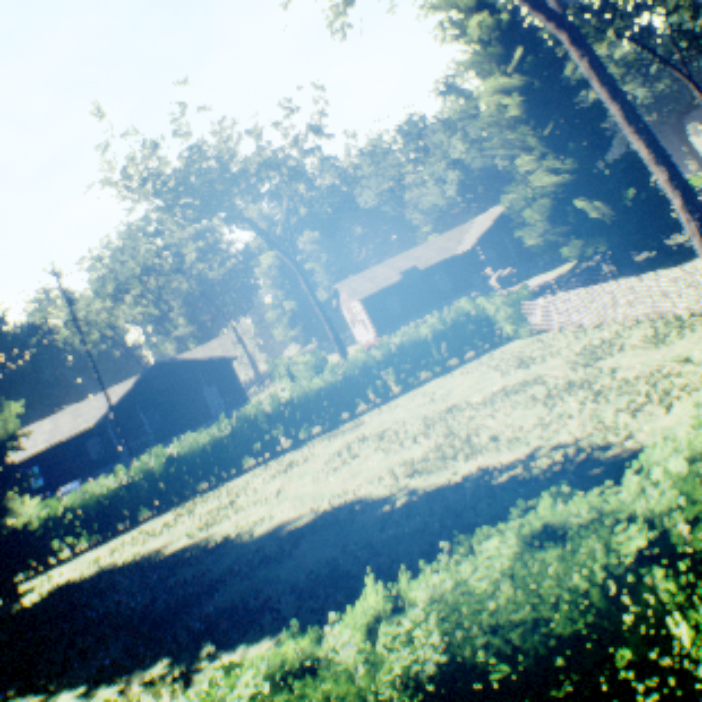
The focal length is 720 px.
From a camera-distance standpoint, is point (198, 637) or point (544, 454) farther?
point (544, 454)

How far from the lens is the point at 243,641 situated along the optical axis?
1208 cm

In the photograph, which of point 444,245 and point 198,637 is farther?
point 444,245

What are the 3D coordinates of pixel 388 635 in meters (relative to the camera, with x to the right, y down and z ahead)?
(0.22, 1.94, 5.67)

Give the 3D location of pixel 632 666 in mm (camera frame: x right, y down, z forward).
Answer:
(1793, 1984, 5497)

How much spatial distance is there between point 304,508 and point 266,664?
1300 cm

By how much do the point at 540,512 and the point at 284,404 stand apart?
24.5 metres

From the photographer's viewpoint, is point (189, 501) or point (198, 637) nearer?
point (198, 637)

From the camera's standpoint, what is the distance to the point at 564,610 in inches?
209

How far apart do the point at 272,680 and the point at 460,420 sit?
15131 mm

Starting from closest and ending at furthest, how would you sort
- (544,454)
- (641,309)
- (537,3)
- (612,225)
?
(544,454), (537,3), (641,309), (612,225)

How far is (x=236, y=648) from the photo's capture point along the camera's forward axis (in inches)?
470

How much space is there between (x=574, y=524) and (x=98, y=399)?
196 ft

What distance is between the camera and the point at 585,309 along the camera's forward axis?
24.4 m

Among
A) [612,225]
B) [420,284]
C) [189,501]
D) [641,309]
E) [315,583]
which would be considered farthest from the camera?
[420,284]

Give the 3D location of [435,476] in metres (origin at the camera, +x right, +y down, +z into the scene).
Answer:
(1.67, 2.46, 16.22)

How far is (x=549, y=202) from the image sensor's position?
3251 centimetres

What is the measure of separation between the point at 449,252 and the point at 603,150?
33.5m

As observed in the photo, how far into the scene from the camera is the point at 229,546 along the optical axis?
60.7 ft

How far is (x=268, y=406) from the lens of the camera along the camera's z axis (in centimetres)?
3065

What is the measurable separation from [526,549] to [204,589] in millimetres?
11019

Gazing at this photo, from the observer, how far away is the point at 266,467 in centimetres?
2772

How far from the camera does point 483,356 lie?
30081 mm
